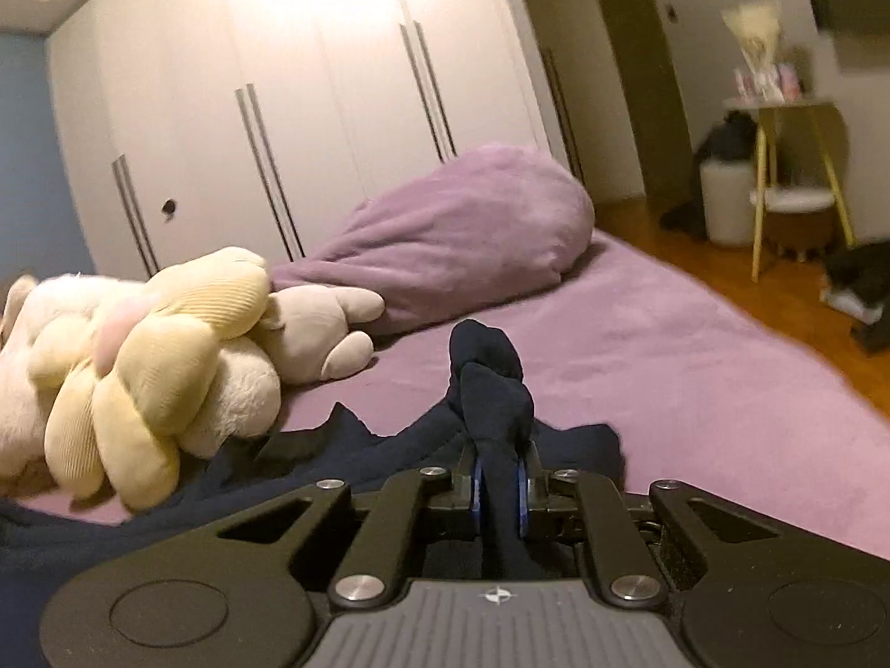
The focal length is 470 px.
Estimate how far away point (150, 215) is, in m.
1.777
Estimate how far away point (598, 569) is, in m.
0.061
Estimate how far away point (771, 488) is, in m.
0.252
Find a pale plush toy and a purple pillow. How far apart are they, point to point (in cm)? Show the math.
Pale plush toy: pixel (304, 335), depth: about 62.4 cm
Purple pillow: pixel (479, 233), depth: about 69.2 cm
Gap in the image plane: about 28.9 cm
Depth gap = 69.2 - 62.4 = 6.8 cm
Distance = sqrt(gap in the image plane^2 + depth gap^2) = sqrt(28.9^2 + 6.8^2) = 29.7 cm
